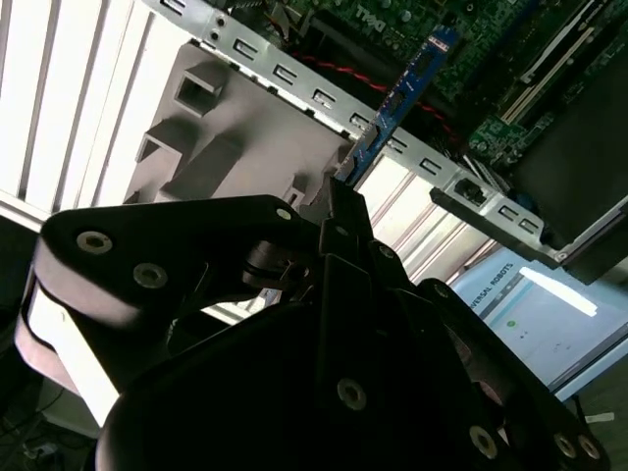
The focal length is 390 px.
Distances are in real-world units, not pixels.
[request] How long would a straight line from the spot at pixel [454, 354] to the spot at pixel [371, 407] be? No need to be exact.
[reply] 3 cm
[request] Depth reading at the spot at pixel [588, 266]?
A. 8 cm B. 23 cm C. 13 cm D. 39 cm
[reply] B. 23 cm
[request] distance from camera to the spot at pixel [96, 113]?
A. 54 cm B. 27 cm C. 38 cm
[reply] C. 38 cm
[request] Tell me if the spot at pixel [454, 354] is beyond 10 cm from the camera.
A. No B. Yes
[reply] A. No
